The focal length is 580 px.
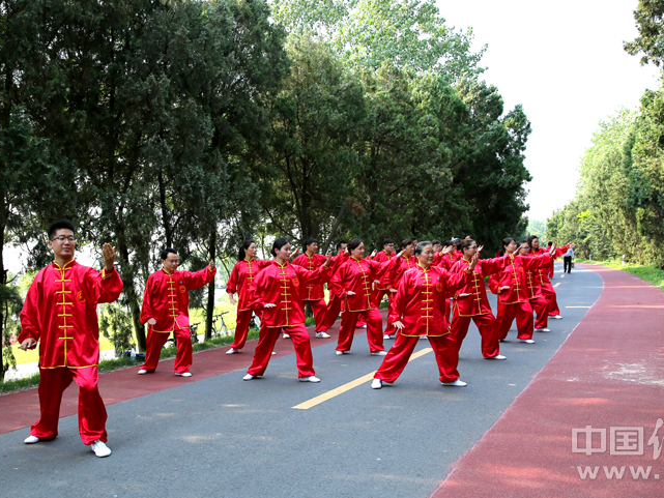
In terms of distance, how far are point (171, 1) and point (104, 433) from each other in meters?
11.1

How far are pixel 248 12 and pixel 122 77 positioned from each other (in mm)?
4071

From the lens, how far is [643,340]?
10439 mm

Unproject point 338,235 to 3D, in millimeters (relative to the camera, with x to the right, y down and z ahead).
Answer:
(227, -474, 20463)

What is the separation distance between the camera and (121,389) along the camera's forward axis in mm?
7785

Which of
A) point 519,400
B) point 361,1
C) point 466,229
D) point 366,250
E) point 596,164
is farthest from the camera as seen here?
point 596,164

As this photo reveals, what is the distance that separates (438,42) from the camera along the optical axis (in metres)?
38.0

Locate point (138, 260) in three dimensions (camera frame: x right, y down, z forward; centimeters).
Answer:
(-415, 24, 1271)

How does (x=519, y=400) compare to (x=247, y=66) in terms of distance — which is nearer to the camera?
(x=519, y=400)

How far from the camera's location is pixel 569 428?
211 inches

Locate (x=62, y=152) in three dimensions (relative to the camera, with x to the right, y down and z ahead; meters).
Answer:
(-5.11, -1.83, 11.33)

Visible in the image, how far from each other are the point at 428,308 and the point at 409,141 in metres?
15.7

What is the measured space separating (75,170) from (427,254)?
7.04 meters

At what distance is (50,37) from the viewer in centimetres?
1106

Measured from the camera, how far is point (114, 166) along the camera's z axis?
13.2 metres

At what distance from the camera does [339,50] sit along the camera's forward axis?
118 ft

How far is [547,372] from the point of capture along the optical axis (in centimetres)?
795

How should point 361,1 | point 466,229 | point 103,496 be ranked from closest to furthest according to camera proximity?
point 103,496, point 466,229, point 361,1

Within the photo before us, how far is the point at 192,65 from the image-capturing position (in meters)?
13.4

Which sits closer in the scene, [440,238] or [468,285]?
[468,285]

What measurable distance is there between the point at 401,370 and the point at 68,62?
29.4ft

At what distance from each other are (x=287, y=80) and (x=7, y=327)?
1136 centimetres

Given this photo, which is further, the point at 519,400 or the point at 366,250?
the point at 366,250
